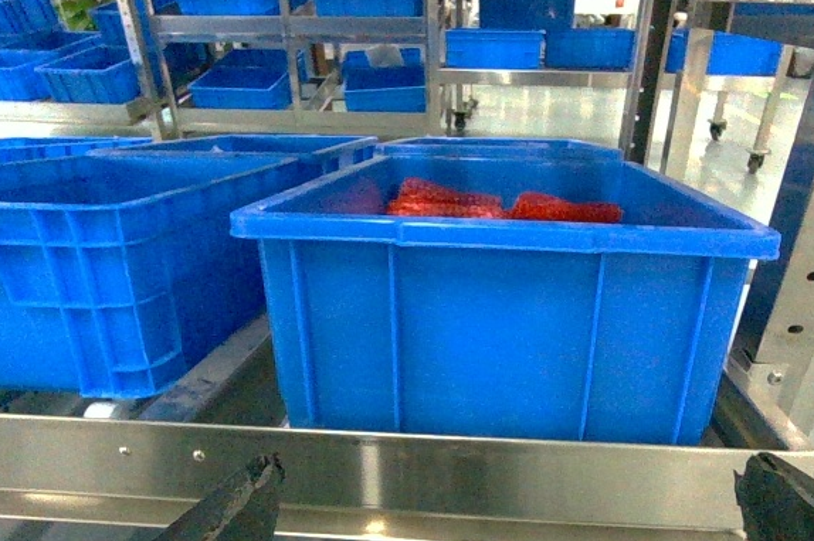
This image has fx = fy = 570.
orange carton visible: No.
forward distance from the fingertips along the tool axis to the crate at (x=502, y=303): 10.5in.
